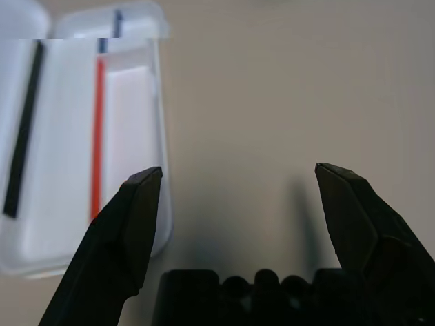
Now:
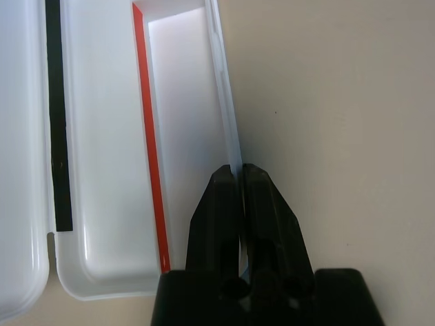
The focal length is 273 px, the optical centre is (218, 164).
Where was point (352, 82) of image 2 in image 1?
[262, 116]
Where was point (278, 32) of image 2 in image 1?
[216, 84]
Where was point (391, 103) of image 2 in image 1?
[287, 131]
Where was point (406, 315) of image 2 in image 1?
hidden
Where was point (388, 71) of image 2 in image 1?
[286, 112]
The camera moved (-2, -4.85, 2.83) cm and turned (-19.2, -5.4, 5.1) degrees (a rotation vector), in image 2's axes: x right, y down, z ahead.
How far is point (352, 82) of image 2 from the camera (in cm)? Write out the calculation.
In image 1: (262, 116)
Lens distortion: small
Corrected for the turn = (262, 116) rotated by (19.2, 5.4, -5.1) degrees = (287, 4)
Disparity in y = 4 − 82 = -78 px
Pixels from centre = 4 − 164 = -160 px
Depth = (focal length × move down − pixels from centre × move ahead) / disparity = (273 × (-4.85) − (-160) × 2.83) / (-78) = (-1324.05 − (-452.8)) / (-78) = -871.25 / (-78) = 11.2 cm
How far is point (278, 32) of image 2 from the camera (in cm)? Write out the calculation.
In image 1: (216, 84)
Lens distortion: small
Corrected for the turn = (216, 84) rotated by (19.2, 5.4, -5.1) degrees = (231, -32)
Disparity in y = -32 − 32 = -64 px
Pixels from centre = -32 − 164 = -196 px
Depth = (focal length × move down − pixels from centre × move ahead) / disparity = (273 × (-4.85) − (-196) × 2.83) / (-64) = (-1324.05 − (-554.68)) / (-64) = -769.37 / (-64) = 12.0 cm
